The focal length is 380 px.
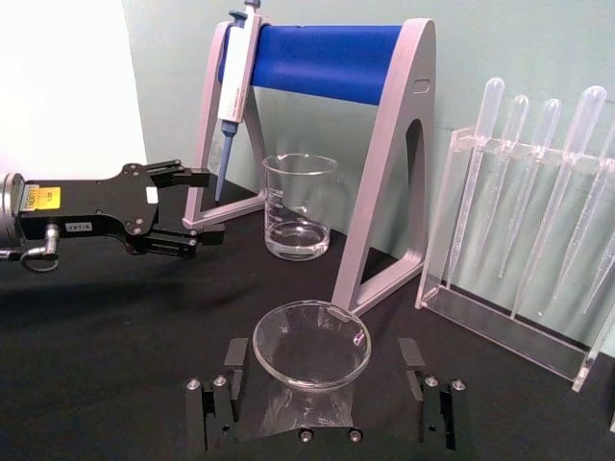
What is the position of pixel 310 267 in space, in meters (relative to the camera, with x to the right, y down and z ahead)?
(0.007, 0.045, 0.469)

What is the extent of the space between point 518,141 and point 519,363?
0.638 feet

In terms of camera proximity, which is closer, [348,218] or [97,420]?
[97,420]

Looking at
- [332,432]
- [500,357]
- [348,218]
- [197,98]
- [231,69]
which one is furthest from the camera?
[197,98]

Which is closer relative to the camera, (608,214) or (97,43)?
(608,214)

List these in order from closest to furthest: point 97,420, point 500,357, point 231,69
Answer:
point 97,420, point 500,357, point 231,69

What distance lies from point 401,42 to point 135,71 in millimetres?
818

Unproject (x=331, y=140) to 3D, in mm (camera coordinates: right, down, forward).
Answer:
(36, -126, 528)

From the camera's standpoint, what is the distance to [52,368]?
30.8 centimetres

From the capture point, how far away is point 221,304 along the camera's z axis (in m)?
0.39

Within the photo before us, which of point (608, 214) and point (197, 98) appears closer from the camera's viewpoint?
point (608, 214)

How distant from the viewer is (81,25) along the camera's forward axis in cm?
83.2

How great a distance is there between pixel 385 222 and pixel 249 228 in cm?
19.7

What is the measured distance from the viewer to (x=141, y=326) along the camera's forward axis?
35.7 cm

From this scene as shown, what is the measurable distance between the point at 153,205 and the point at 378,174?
192mm

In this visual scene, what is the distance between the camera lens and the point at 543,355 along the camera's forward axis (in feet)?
1.12

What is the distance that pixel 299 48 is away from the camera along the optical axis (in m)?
0.39

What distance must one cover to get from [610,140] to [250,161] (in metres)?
0.52

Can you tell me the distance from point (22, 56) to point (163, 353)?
2.667 ft

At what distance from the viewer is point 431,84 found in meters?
0.34

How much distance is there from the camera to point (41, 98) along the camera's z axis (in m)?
0.84

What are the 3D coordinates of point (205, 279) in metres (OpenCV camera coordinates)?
(-0.114, 0.056, 0.431)

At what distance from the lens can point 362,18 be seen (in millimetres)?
438
